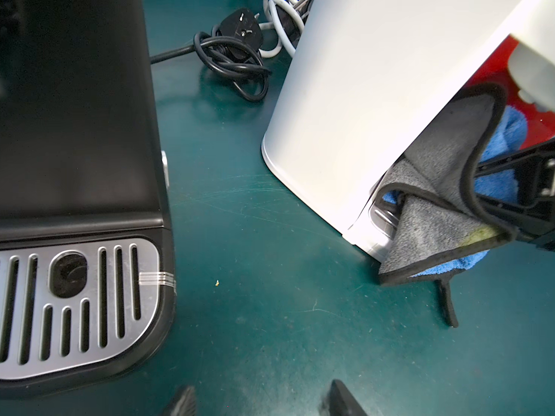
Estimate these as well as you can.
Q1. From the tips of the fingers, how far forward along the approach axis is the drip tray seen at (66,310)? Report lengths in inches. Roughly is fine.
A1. ~2 in

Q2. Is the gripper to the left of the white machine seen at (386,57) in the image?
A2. Yes

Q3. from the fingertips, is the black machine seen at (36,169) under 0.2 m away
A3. Yes

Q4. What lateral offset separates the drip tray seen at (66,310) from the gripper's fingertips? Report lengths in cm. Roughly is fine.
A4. Left 11 cm

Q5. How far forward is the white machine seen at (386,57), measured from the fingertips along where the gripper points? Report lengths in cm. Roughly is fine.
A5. ~10 cm

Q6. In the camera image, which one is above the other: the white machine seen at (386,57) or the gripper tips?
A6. The white machine seen at (386,57)

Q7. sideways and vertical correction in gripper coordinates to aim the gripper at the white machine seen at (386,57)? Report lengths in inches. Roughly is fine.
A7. Right 3 in / up 4 in

